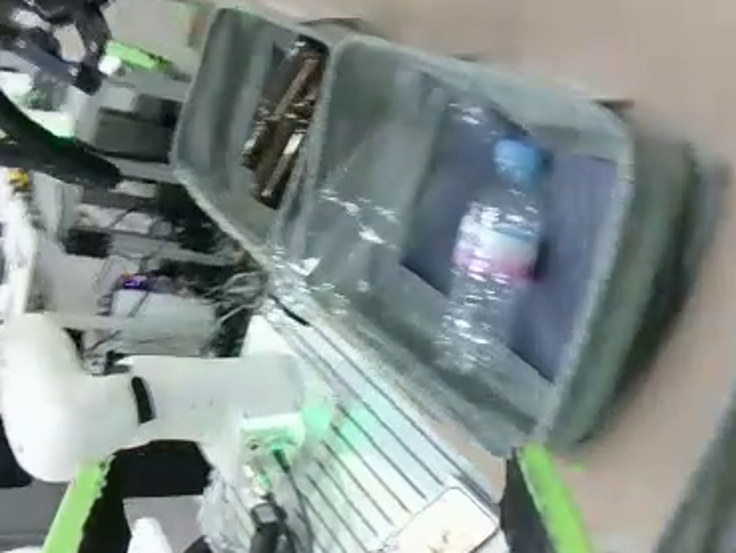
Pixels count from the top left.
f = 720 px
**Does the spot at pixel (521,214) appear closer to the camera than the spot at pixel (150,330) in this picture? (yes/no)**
yes

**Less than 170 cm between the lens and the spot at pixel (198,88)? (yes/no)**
yes

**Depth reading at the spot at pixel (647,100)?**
About 45.7 cm from the camera.

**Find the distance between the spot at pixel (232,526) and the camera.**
Around 105.6 cm.

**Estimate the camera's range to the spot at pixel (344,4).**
Approximately 75.1 cm.

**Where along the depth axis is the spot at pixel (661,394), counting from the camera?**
Maybe 43.2 cm.

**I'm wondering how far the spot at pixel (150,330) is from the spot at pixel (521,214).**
It comes to 200.6 cm.

